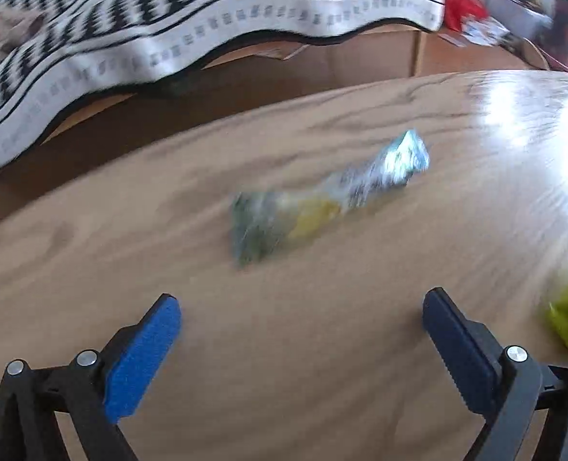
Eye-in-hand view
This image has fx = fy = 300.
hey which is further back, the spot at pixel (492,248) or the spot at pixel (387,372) The spot at pixel (492,248)
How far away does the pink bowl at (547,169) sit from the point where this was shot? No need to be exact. I don't see a pink bowl.
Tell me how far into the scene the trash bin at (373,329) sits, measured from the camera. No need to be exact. I can't tell, because I don't see any trash bin.
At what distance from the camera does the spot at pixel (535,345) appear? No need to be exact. 9 cm
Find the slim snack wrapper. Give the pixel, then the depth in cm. (327,198), 12 cm
